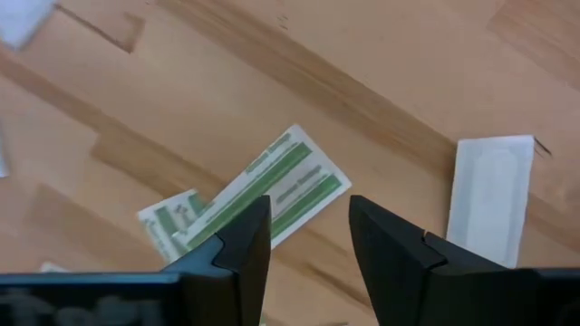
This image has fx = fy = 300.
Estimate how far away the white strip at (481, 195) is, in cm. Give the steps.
Physical size: about 3.4 cm
Opposite edges: (452, 192), (527, 202)
Size in the image = sqrt((527 - 452)^2 + (202 - 192)^2) = 76 px
Distance from the camera = focal length * physical size / size in the image = 300 * 3.4 / 76 = 13.4 cm
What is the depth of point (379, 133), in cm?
13.3
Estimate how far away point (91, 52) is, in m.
0.137
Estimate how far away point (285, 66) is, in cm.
13.0
